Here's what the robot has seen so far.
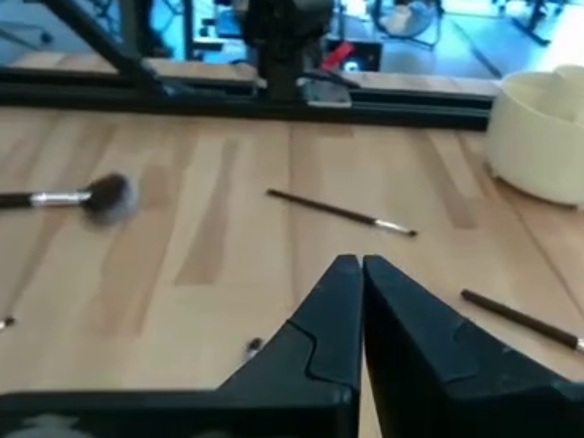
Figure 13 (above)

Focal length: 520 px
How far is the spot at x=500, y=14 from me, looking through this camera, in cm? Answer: The spot at x=500, y=14 is at a depth of 423.3 cm.
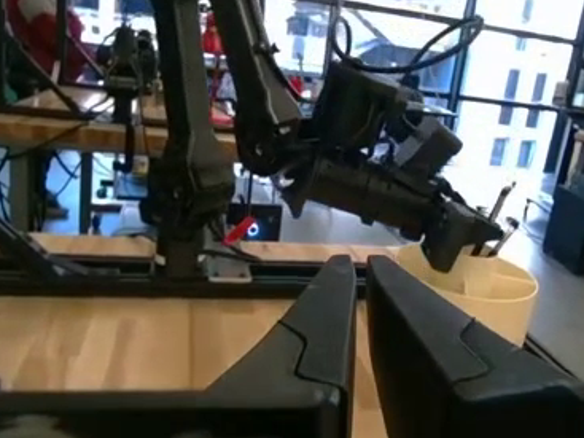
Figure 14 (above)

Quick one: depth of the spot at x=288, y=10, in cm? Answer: The range from the camera to the spot at x=288, y=10 is 432.0 cm.
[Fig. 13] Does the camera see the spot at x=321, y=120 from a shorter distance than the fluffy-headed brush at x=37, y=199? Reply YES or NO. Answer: NO
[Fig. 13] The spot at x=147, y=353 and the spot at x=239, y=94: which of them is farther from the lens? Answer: From the camera's viewpoint, the farther of the spot at x=147, y=353 and the spot at x=239, y=94 is the spot at x=239, y=94.
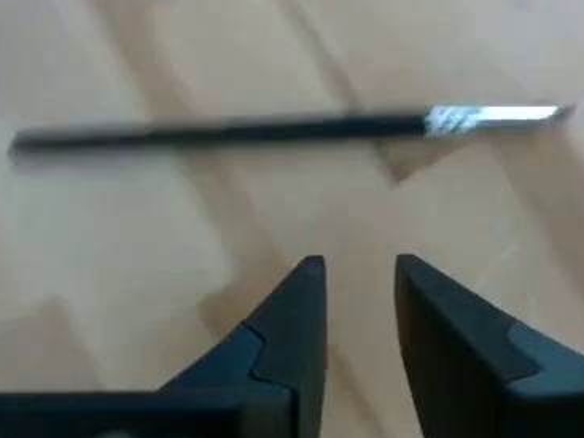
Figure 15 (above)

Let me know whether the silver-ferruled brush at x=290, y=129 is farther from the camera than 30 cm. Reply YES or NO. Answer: NO
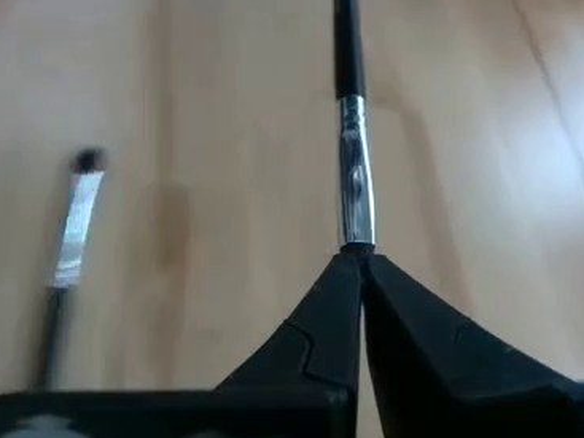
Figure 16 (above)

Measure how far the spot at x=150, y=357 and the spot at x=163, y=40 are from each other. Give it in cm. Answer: The spot at x=163, y=40 lies at a distance from the spot at x=150, y=357 of about 12.9 cm.
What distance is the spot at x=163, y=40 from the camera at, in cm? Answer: The distance from the camera to the spot at x=163, y=40 comes out to 21.6 cm.
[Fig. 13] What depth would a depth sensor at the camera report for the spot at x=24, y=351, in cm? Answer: The spot at x=24, y=351 is at a depth of 32.3 cm.
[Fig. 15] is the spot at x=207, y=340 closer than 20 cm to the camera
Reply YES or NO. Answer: YES
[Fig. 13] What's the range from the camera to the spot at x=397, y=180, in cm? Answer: The distance from the camera to the spot at x=397, y=180 comes out to 51.3 cm.
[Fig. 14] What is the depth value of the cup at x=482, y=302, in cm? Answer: Relative to the camera, the cup at x=482, y=302 sits at a depth of 47.1 cm.
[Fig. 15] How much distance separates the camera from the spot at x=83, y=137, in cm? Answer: By my estimate, the spot at x=83, y=137 is 13.6 cm from the camera.
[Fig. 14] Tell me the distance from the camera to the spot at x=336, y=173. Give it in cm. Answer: The camera is separated from the spot at x=336, y=173 by 46.7 cm.
